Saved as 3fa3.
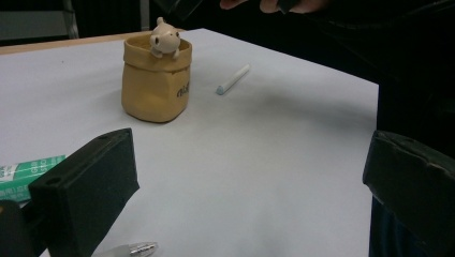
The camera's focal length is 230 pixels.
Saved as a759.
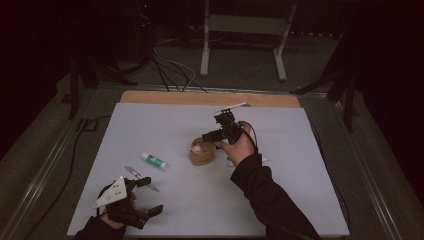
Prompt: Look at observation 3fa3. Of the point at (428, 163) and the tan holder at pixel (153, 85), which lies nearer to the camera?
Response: The point at (428, 163).

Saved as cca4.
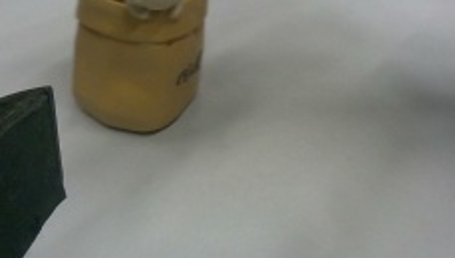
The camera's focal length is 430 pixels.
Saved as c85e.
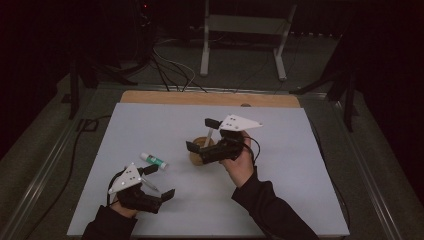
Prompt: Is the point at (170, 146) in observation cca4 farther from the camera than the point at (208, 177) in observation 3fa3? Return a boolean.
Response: True

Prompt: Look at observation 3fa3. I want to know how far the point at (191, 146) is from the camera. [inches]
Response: 9.4 inches.

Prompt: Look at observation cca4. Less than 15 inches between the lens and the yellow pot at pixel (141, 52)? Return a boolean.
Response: True

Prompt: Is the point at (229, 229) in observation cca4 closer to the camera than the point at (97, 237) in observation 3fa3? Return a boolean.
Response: False

